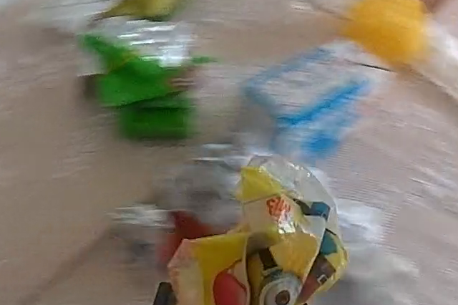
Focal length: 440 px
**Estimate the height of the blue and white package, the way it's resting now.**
It's 62 millimetres tall.

